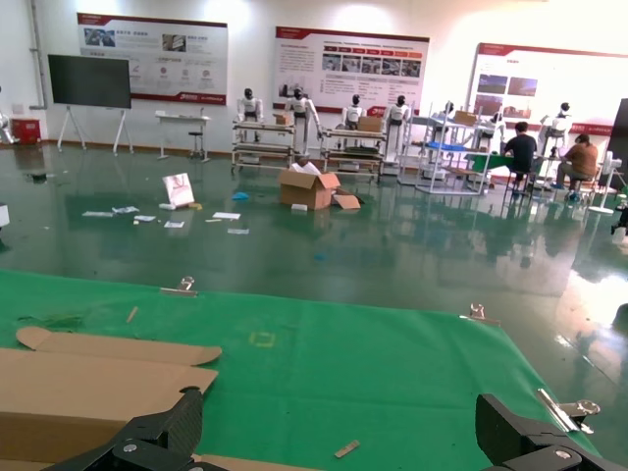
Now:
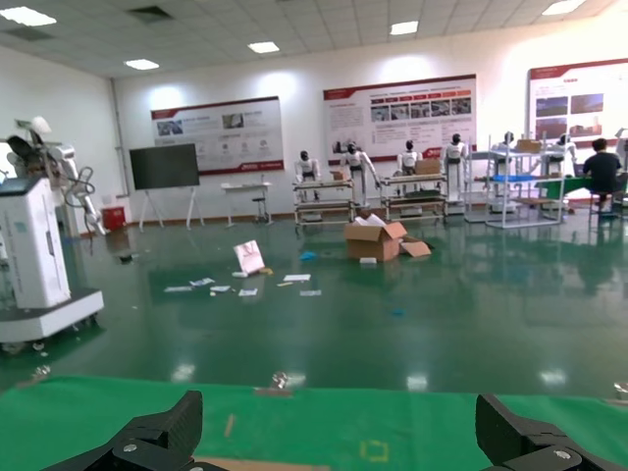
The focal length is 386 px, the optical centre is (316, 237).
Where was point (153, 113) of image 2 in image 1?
[80, 16]
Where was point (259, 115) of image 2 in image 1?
[204, 41]
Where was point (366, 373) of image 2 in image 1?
hidden
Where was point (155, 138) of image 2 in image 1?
[81, 47]
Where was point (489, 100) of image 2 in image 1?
[437, 67]
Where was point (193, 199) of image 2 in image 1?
[123, 123]
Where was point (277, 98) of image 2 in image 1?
[225, 26]
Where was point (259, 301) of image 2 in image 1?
[185, 234]
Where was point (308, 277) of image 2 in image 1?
[238, 216]
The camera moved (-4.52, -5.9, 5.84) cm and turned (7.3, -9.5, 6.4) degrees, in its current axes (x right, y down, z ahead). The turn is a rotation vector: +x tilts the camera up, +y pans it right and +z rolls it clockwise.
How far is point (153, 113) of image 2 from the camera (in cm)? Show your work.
Same point in image 1: (80, 16)
Lens distortion: small
Corrected for the turn = (80, 16) rotated by (-7.3, 9.5, -6.4) degrees = (153, 112)
Disparity in y = 112 - 113 = -1 px, too small to triangulate
Depth ≈ 821.7 cm
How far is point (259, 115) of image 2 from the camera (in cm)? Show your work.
Same point in image 1: (204, 41)
Lens distortion: small
Corrected for the turn = (204, 41) rotated by (-7.3, 9.5, -6.4) degrees = (258, 114)
Disparity in x = 258 - 259 = -1 px, too small to triangulate
Depth ≈ 796.0 cm
